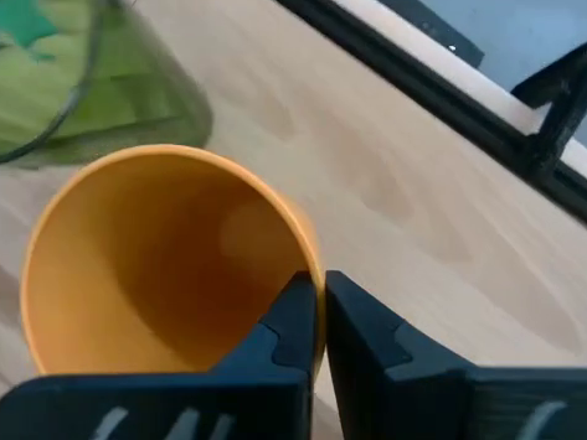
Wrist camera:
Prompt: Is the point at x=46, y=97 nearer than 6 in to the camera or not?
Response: nope

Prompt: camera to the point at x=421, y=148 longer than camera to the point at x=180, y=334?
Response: yep

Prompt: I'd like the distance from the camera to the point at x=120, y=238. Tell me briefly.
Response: Somewhere near 5 in.

